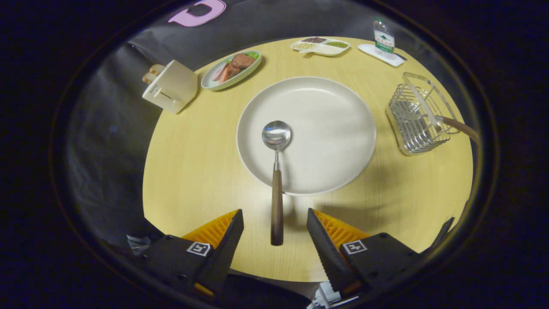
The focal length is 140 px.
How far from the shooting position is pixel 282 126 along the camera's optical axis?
212 mm

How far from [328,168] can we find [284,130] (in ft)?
0.304

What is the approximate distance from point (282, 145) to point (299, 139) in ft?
0.090

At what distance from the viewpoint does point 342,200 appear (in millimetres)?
169

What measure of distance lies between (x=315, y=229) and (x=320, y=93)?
9.25 inches

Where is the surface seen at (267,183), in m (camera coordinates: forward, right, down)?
(0.177, -0.013, 0.034)

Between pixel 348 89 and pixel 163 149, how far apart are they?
49.0cm

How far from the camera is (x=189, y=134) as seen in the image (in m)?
0.294

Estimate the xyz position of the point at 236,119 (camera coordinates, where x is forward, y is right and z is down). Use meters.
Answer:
(0.265, -0.083, -0.093)

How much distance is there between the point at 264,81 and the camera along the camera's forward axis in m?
0.281

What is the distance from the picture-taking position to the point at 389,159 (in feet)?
0.527

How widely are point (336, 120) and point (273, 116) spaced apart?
4.14 inches

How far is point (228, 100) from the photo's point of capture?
29.5 cm

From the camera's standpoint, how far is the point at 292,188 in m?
0.183

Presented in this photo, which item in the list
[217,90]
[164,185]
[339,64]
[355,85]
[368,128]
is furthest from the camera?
[217,90]

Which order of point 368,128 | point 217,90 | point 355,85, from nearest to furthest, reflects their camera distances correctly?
point 368,128, point 355,85, point 217,90

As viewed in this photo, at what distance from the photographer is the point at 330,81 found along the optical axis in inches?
7.46

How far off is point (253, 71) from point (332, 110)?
0.807 ft

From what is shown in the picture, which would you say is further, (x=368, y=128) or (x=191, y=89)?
(x=191, y=89)

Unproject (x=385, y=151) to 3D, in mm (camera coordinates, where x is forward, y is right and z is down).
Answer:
(166, 162, -15)

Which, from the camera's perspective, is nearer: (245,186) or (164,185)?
(245,186)

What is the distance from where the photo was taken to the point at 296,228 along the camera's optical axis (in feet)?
0.572

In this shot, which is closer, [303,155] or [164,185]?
[303,155]
